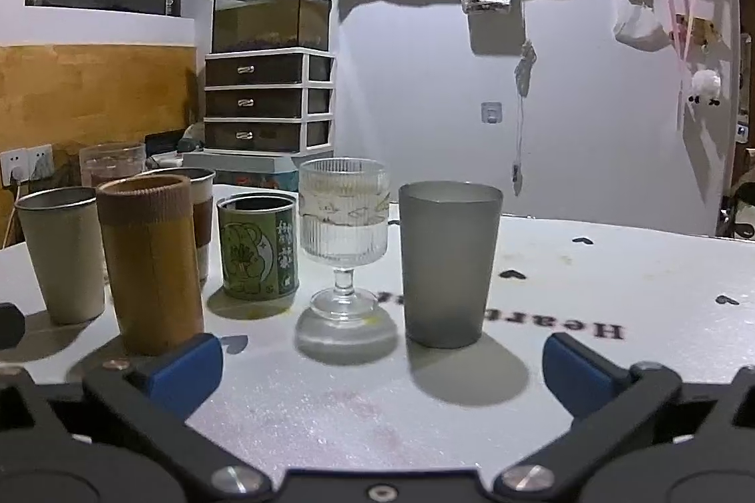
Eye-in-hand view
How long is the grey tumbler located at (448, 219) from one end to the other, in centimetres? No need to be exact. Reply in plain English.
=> The estimated length of the grey tumbler located at (448, 219) is 12 cm.
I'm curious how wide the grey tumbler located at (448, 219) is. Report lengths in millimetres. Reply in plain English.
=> In reality, the grey tumbler located at (448, 219) is 64 mm wide.
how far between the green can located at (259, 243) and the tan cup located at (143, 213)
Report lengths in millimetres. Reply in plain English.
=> The tan cup located at (143, 213) lies at a distance from the green can located at (259, 243) of about 130 mm.
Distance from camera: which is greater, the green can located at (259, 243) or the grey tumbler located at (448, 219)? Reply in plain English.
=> Comparing the green can located at (259, 243) with the grey tumbler located at (448, 219), the object at greater depth is the green can.
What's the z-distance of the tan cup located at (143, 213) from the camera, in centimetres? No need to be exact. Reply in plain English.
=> Along the camera's viewing axis, the tan cup located at (143, 213) is 29 cm out.
